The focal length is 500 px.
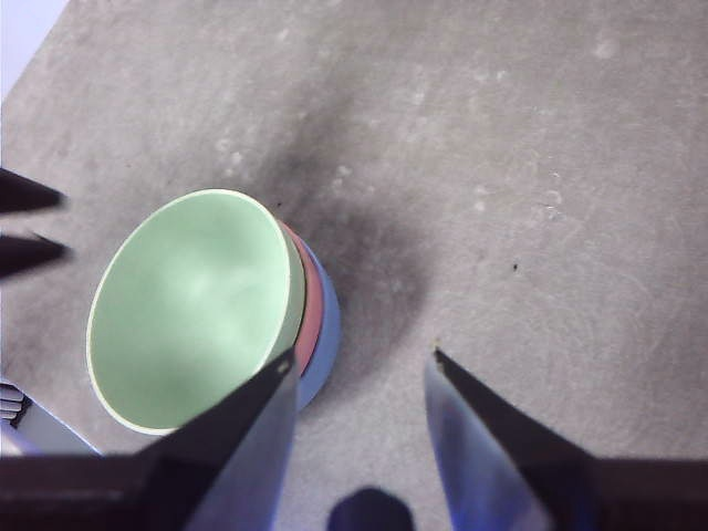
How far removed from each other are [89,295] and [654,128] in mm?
514

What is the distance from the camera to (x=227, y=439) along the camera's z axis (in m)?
0.084

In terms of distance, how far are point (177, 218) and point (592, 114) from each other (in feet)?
0.990

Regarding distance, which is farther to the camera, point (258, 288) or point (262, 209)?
point (258, 288)

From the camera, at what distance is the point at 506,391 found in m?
0.318

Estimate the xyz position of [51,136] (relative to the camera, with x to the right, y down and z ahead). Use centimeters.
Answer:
(-39.4, -16.1, 63.3)

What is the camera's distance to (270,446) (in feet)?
0.331

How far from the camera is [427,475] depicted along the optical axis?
1.048ft

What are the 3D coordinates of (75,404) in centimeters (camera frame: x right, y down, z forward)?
(-26.2, 12.8, 45.8)

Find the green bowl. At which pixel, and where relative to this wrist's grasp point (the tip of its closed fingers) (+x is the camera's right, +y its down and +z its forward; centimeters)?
(187, 310), offset (-12.9, 0.8, 23.3)

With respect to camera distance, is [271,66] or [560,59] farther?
[271,66]

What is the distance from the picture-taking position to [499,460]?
0.082m

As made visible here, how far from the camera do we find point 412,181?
401 millimetres

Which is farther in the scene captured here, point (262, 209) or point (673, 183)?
point (673, 183)

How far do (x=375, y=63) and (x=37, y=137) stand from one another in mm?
469

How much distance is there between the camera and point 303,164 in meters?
0.453

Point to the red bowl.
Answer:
(309,305)

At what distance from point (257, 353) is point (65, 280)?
0.276m

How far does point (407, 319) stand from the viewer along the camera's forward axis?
1.182 feet
